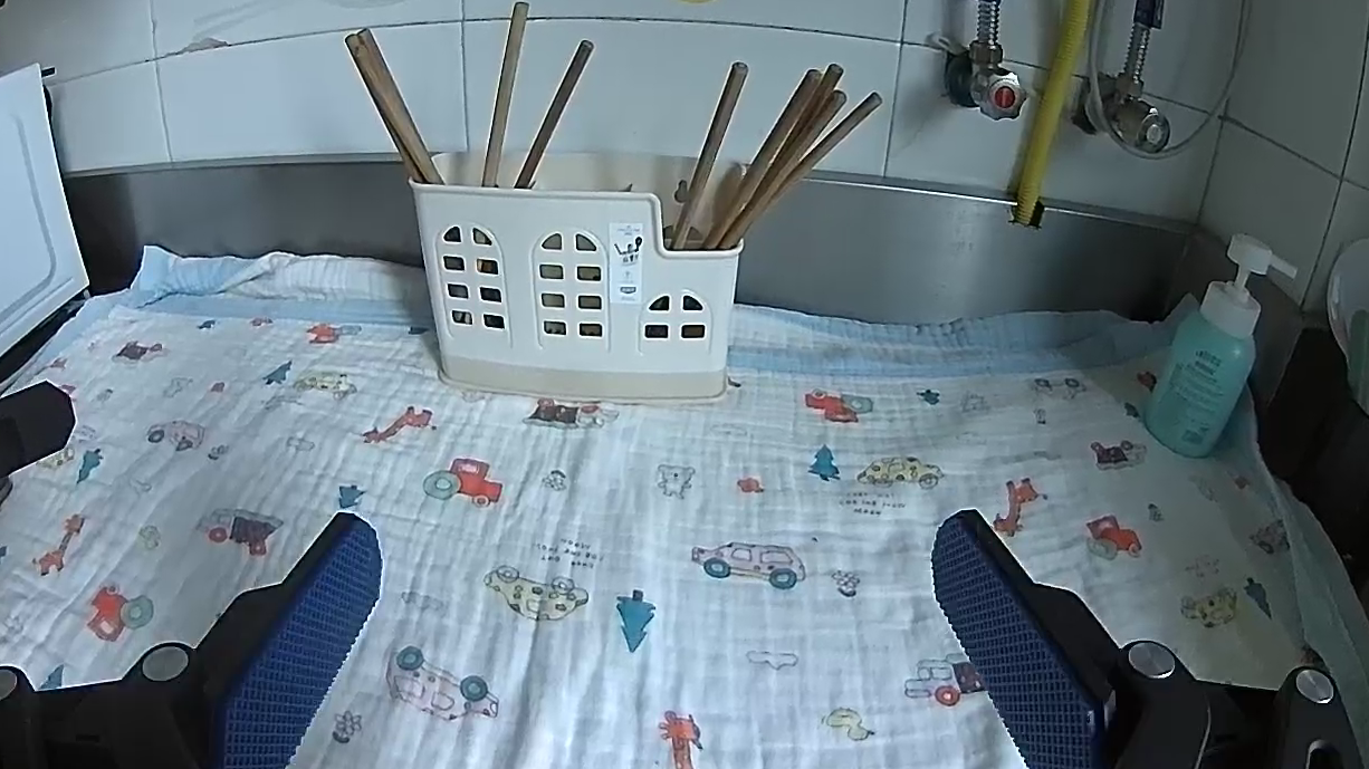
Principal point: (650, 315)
Q1. Determine the vector, in millimeters, from the camera's origin to the teal soap pump bottle, with components along x right, y forward, z up.
A1. (384, 369, -49)

